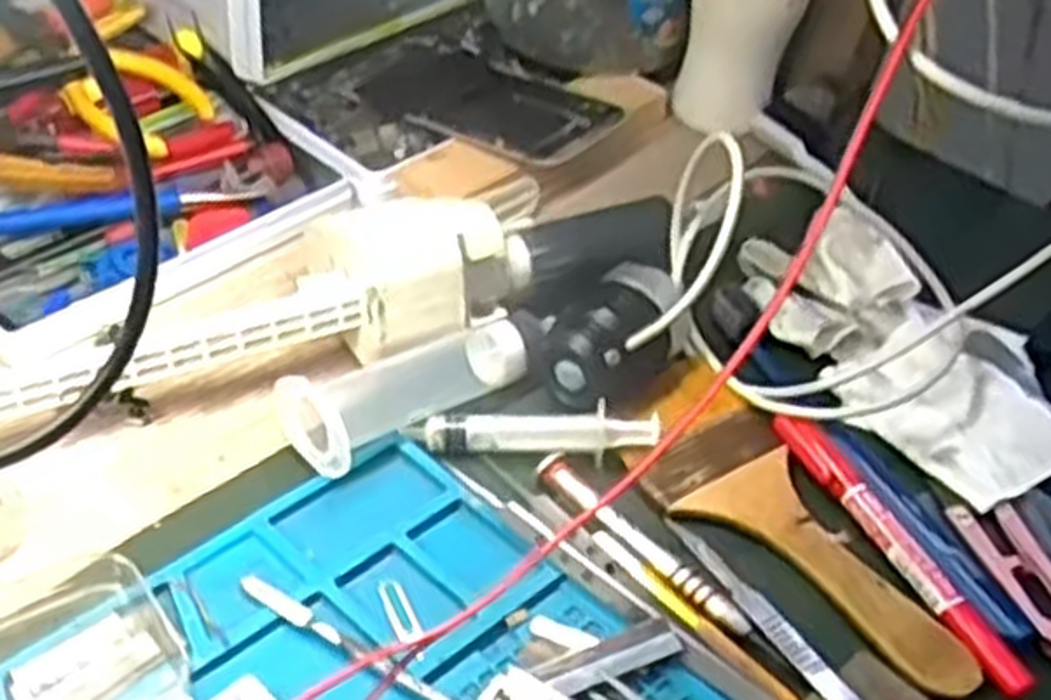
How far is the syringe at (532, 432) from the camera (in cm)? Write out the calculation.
Opposite edges: (402, 435), (661, 428)
Actual span ≈ 9.5 cm
Span in the image = sqrt((661 - 402)^2 + (435 - 428)^2) = 259 px
Focal length ≈ 1220 px
Distance from the camera = focal length * actual span / span in the image = 1220 * 9.5 / 259 = 44.7 cm
